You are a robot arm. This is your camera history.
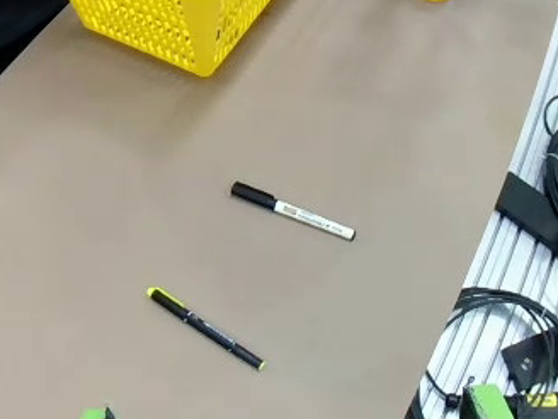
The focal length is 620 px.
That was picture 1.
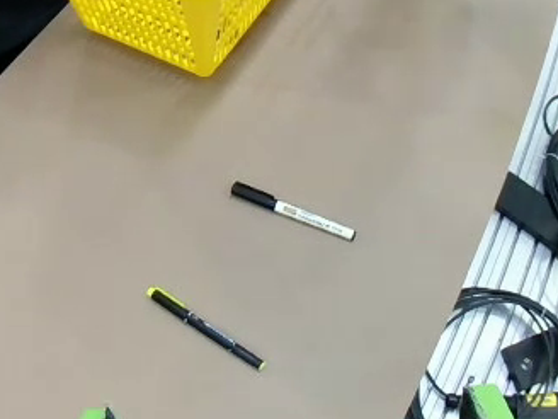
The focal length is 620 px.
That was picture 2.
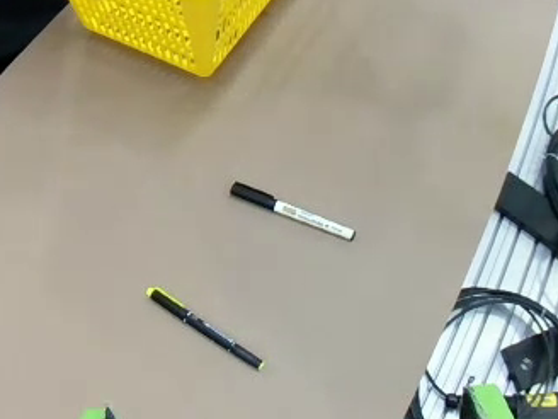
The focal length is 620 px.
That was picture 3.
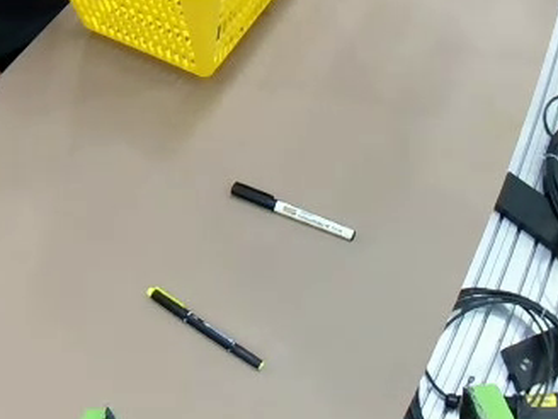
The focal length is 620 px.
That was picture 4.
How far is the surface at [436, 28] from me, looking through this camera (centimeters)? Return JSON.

{"estimate_cm": 77.8}

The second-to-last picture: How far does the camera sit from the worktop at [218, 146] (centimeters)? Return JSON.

{"estimate_cm": 67.5}

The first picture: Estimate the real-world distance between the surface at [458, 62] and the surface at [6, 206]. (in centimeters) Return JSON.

{"estimate_cm": 57.2}

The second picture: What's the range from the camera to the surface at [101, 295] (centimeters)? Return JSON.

{"estimate_cm": 59.1}

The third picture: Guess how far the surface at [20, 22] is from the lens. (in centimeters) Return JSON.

{"estimate_cm": 86.4}

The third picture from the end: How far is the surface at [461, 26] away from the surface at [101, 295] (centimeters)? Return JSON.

{"estimate_cm": 57.1}

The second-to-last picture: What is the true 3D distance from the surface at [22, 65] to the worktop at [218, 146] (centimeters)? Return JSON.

{"estimate_cm": 28.1}

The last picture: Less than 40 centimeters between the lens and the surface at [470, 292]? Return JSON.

{"estimate": false}

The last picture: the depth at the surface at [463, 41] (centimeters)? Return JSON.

{"estimate_cm": 77.1}

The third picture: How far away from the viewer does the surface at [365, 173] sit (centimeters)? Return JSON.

{"estimate_cm": 67.0}

